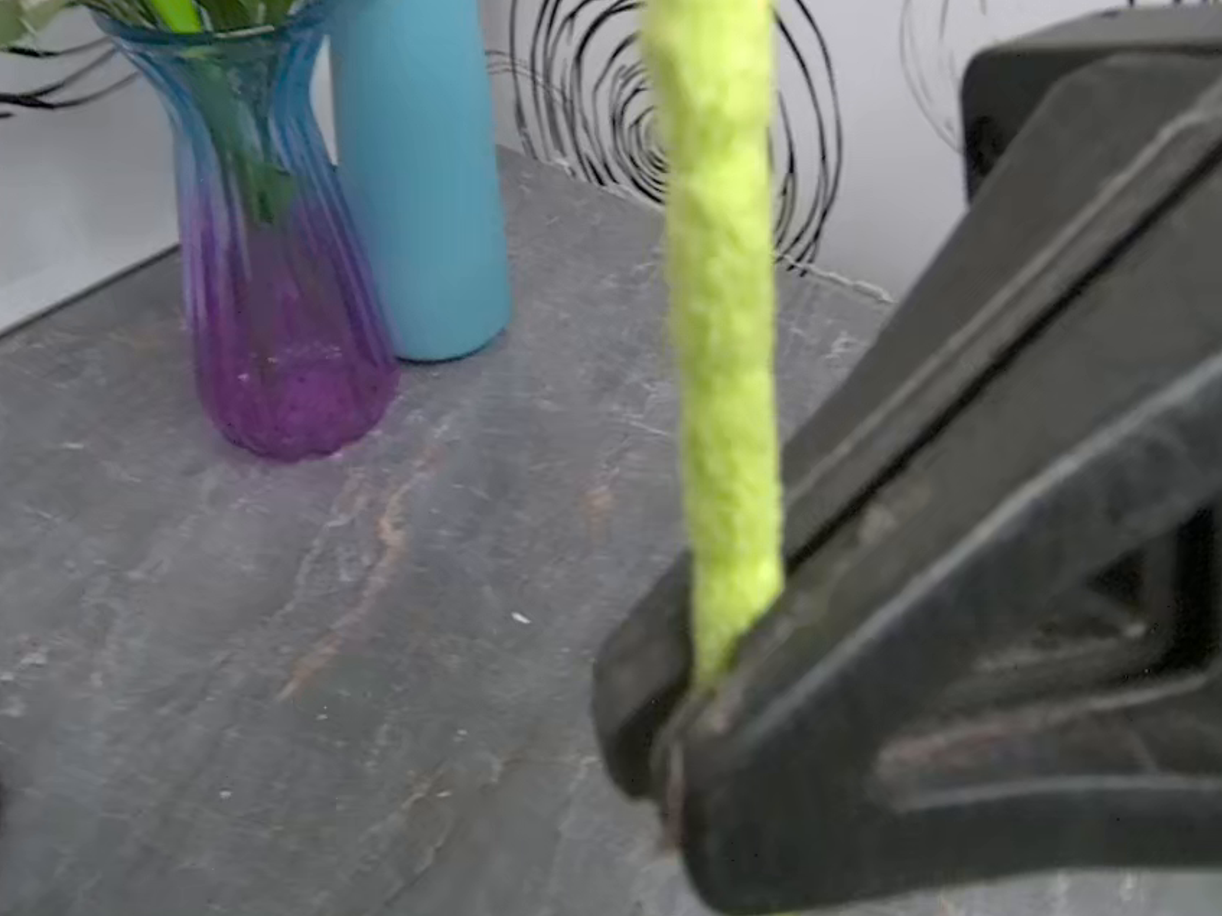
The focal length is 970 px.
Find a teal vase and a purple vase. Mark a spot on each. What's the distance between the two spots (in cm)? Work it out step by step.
Teal vase: at (416, 146), depth ≈ 50.4 cm
Purple vase: at (290, 345), depth ≈ 49.8 cm
Offset in the image plane ≈ 11.6 cm
Depth offset = 50.4 − 49.8 = 0.6 cm
Total distance = √(offset in the image plane² + depth offset²) = √(11.6² + 0.6²) = 11.6 cm
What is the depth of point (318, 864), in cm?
38.0
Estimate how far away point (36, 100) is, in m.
0.601
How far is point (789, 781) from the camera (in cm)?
7.1
